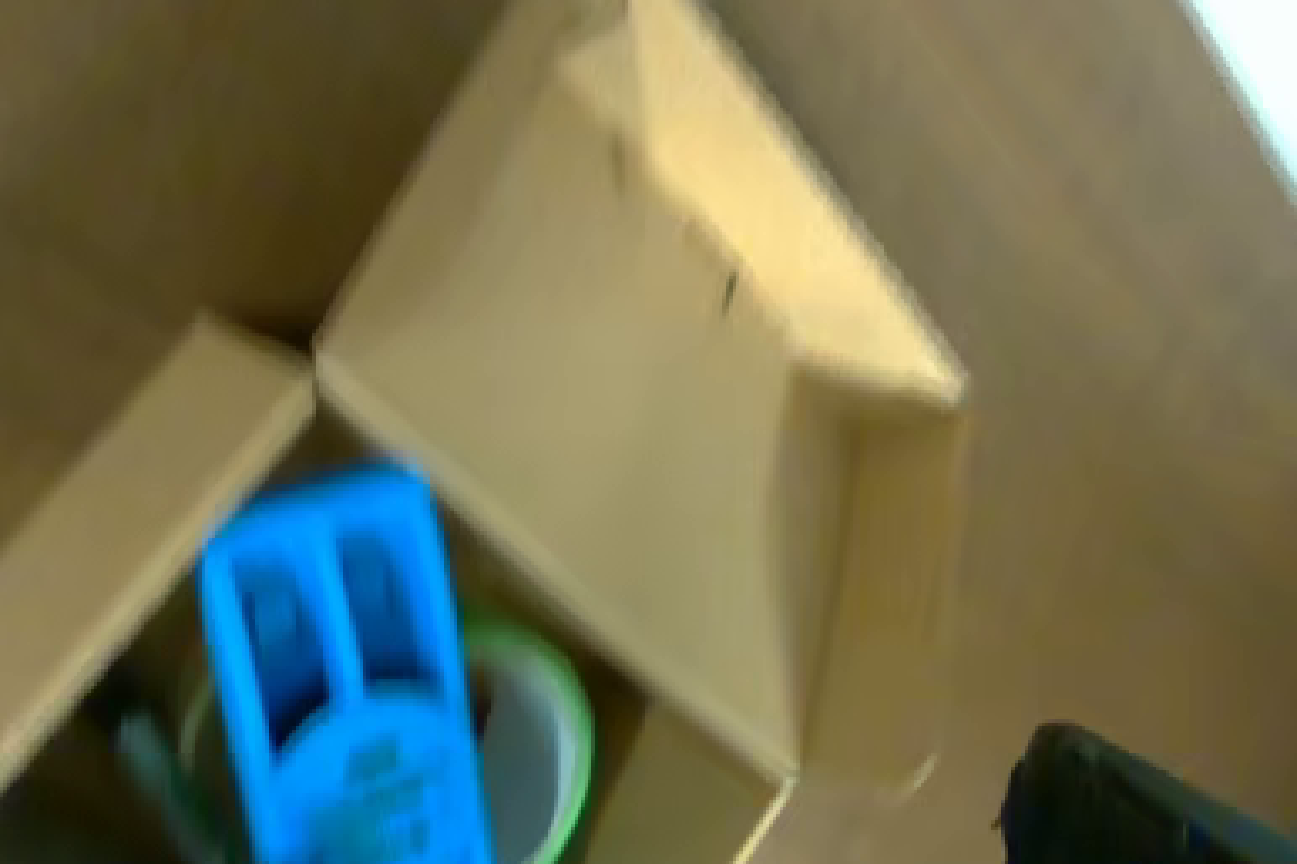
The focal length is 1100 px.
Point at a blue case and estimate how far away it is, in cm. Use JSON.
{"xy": [330, 626], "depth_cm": 23.9}
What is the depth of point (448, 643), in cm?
25.0
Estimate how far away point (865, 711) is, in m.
0.316
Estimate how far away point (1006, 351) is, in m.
0.471
